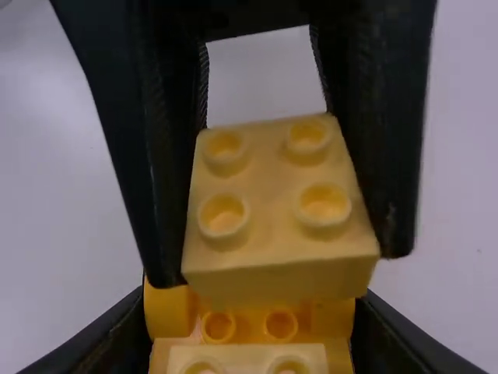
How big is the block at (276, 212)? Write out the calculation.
True size: about 3.9 cm
Edge pixels: (268, 122), (284, 303)
Apparent size = sqrt((284 - 268)^2 + (303 - 122)^2) = 182 px
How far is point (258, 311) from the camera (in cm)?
7.1
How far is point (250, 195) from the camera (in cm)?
6.1
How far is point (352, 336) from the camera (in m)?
0.067
